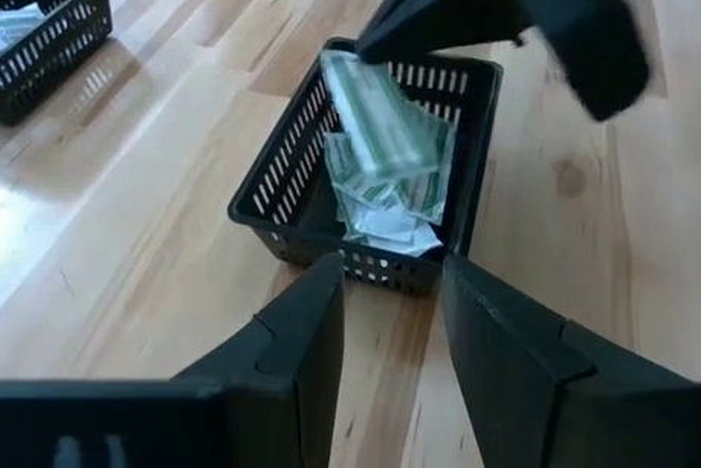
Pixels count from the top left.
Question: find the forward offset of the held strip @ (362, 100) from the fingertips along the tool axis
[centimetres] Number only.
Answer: 16

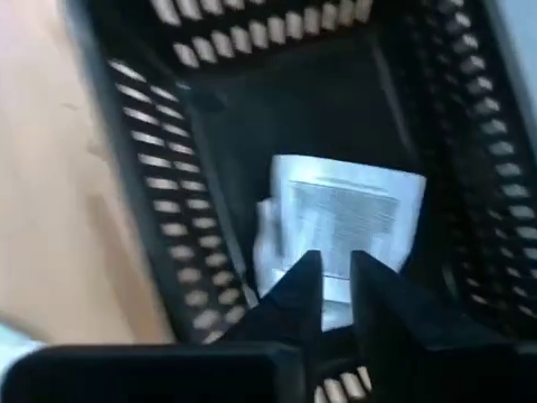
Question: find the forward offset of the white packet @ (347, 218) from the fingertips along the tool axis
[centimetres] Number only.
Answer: 3

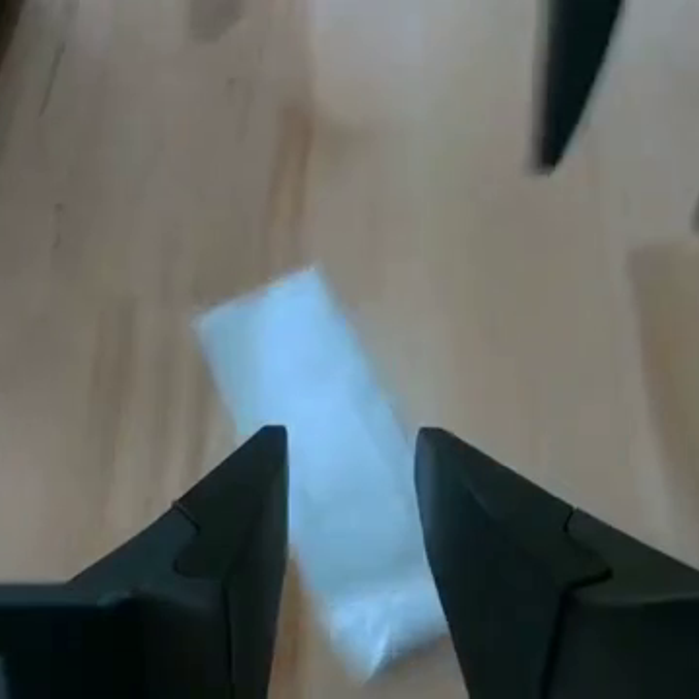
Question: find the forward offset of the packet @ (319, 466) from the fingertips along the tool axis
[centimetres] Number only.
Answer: 2

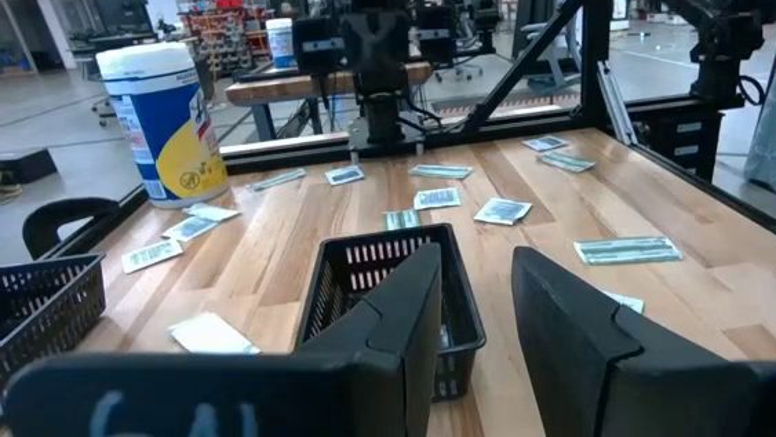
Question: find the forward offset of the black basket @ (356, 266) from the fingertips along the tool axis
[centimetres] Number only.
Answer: 24

